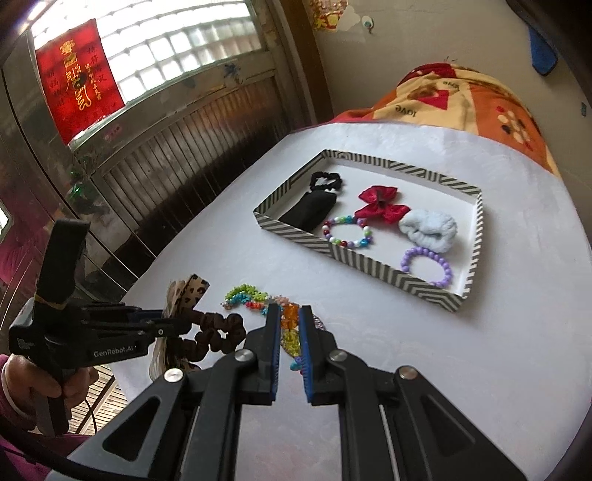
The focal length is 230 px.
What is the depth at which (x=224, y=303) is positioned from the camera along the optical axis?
29.1 cm

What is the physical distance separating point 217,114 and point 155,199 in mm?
280

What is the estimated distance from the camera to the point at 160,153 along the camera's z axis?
442mm

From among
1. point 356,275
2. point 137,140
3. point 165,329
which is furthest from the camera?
point 137,140

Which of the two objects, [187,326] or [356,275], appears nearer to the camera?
[187,326]

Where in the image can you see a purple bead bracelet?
(427, 266)

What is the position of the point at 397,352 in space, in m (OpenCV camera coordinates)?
(0.119, 0.106, 0.204)

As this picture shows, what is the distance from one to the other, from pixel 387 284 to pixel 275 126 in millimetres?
655

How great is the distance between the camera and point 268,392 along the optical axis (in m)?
0.063

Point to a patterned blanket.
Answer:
(463, 100)

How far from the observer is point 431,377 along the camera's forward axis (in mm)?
172

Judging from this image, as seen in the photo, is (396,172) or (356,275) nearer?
(356,275)

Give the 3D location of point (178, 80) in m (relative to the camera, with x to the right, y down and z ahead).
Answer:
(-0.259, -0.418, 0.384)

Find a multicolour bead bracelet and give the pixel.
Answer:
(348, 233)

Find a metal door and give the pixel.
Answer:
(167, 148)

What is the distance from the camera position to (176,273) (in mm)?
374

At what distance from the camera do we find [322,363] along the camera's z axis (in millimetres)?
73

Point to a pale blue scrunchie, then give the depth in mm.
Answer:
(429, 228), 250 mm

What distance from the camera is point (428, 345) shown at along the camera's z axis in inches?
7.70

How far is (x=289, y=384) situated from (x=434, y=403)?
19.9cm

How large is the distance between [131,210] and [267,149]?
1.549 ft

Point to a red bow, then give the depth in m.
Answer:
(381, 204), 0.314 m

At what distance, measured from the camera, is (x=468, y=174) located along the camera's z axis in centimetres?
30.4
